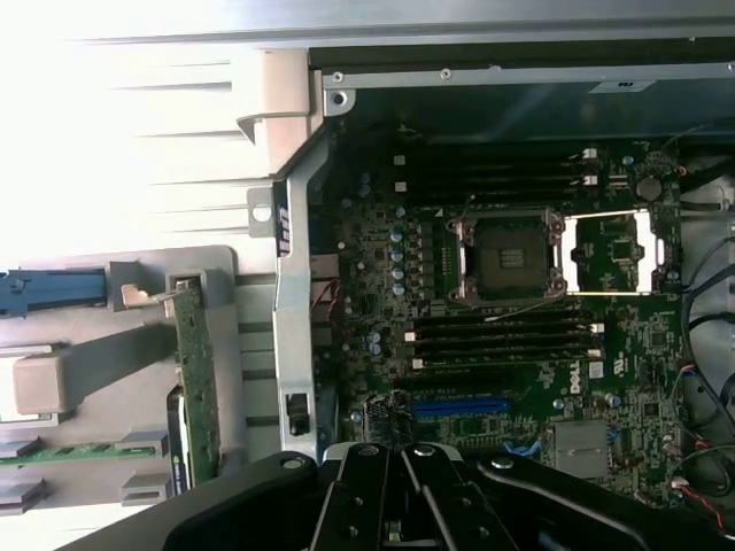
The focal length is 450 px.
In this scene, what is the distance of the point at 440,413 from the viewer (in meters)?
0.36

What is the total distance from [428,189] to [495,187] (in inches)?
2.09

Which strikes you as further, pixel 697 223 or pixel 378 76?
pixel 697 223

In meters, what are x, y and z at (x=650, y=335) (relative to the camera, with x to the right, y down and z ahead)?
(0.233, 0.045, 0.368)

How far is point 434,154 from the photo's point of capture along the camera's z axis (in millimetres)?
350

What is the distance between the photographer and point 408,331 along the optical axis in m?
0.34

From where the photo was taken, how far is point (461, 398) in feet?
1.19

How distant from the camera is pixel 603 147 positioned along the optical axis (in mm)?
360

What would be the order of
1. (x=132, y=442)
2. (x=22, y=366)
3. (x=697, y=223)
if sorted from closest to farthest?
(x=22, y=366) → (x=132, y=442) → (x=697, y=223)

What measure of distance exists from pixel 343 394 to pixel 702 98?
312 millimetres

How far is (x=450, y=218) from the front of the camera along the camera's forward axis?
0.36m

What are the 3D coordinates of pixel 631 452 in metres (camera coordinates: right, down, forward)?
(0.219, 0.143, 0.371)

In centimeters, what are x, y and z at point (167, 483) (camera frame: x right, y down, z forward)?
(-15.7, 16.0, 35.3)

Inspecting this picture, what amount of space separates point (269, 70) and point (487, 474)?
0.614ft

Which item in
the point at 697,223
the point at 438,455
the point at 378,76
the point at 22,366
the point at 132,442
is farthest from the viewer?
the point at 697,223

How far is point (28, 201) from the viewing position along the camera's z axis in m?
0.37

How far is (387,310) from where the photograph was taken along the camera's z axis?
35.9cm

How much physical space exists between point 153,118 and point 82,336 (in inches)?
7.40

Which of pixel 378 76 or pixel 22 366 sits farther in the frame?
pixel 22 366

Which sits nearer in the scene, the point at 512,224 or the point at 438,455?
the point at 438,455

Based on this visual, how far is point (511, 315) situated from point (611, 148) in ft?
0.54

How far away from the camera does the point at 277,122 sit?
20.8 cm

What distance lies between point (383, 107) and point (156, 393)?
0.29 metres
